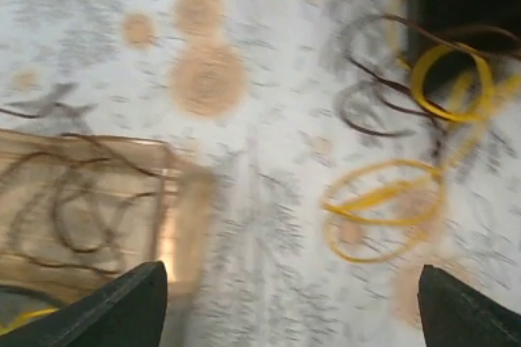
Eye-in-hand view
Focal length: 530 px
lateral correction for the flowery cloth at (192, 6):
Left.
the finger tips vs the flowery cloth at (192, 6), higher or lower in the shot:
Lower.
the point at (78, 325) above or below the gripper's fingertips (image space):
Below.
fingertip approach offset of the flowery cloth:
0.21 m.
